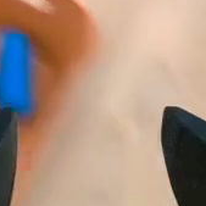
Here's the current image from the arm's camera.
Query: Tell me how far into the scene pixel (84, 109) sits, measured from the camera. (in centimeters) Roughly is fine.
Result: Roughly 32 cm
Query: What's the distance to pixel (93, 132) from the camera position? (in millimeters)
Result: Roughly 316 mm
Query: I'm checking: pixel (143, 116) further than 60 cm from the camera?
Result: No
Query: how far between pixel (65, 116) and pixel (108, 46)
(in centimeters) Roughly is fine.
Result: Roughly 8 cm
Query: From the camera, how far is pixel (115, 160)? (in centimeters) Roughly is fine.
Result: Roughly 31 cm
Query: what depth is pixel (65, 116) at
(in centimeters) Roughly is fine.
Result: Roughly 31 cm
